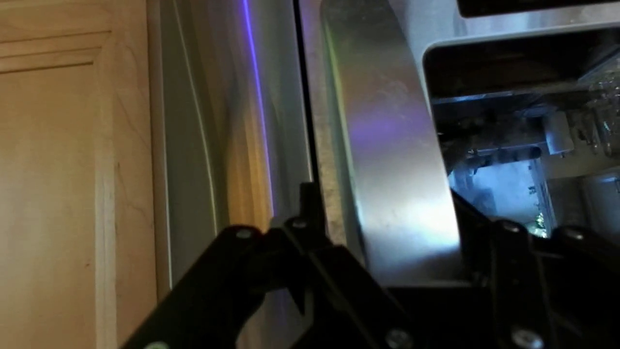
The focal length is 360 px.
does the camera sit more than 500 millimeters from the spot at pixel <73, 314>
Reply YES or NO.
NO

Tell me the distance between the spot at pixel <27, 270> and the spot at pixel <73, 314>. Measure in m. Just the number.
0.049

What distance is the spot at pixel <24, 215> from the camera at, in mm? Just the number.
266

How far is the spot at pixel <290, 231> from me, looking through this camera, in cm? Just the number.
12.1

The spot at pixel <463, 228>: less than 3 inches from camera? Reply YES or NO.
NO

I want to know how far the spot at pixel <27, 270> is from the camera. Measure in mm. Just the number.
258

